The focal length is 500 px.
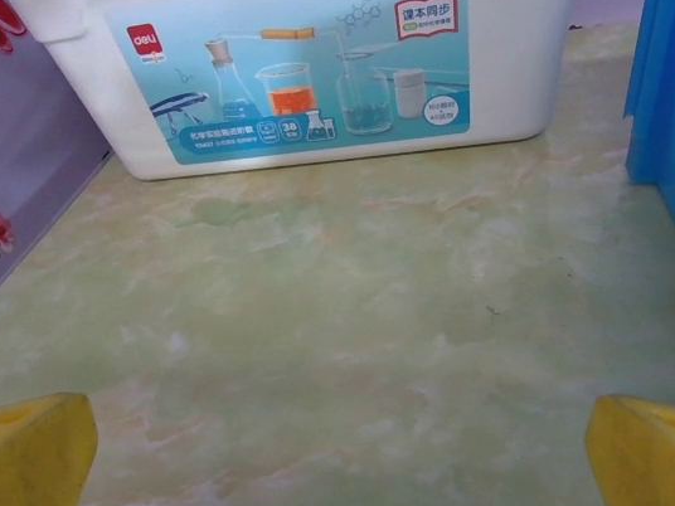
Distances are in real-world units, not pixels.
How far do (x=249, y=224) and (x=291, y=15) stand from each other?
0.368 ft

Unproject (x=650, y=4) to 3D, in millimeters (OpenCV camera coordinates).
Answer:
(127, -101, 195)

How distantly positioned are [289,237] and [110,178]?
0.172 m

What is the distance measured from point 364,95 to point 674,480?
0.760ft

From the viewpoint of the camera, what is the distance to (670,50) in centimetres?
19.3

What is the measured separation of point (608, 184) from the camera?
0.811 feet

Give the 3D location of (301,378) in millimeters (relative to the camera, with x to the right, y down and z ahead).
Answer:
(-14, 49, 197)

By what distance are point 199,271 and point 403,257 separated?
106mm

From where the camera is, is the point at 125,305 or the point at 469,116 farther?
the point at 469,116

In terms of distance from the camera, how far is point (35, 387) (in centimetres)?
22.0

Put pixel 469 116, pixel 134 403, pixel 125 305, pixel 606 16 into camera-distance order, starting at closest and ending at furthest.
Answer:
1. pixel 134 403
2. pixel 125 305
3. pixel 469 116
4. pixel 606 16

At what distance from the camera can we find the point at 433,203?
0.859 ft

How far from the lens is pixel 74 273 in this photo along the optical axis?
0.910ft

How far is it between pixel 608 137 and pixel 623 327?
13.7cm

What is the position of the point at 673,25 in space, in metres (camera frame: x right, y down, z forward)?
(0.130, -0.088, 0.188)

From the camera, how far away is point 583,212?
23.5 cm

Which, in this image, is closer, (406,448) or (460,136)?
(406,448)

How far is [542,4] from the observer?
0.226 meters

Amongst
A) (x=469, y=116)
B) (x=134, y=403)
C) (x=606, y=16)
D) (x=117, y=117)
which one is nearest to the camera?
(x=134, y=403)

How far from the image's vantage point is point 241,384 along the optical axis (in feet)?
0.657

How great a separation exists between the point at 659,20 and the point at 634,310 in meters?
0.114

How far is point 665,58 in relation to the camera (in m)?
0.196

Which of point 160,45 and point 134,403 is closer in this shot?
point 134,403
